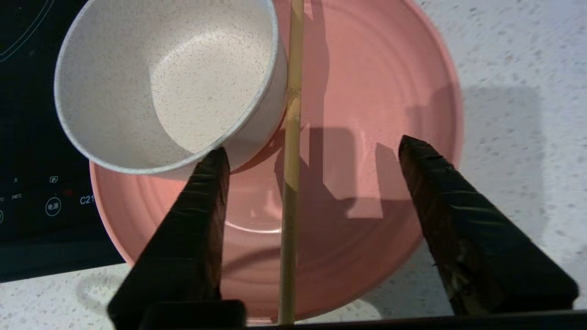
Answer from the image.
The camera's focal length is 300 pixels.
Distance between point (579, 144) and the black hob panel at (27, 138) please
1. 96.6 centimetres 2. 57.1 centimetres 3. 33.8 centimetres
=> 3. 33.8 centimetres
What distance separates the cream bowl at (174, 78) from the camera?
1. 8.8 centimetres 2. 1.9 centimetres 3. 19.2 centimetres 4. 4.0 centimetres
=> 3. 19.2 centimetres
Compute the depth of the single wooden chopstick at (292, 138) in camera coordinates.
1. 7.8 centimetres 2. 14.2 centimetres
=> 2. 14.2 centimetres
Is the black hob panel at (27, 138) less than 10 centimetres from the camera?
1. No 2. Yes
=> 1. No
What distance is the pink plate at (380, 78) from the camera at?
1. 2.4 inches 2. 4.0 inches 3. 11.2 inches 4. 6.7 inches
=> 4. 6.7 inches
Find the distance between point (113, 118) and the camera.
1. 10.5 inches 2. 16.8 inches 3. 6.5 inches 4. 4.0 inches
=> 3. 6.5 inches
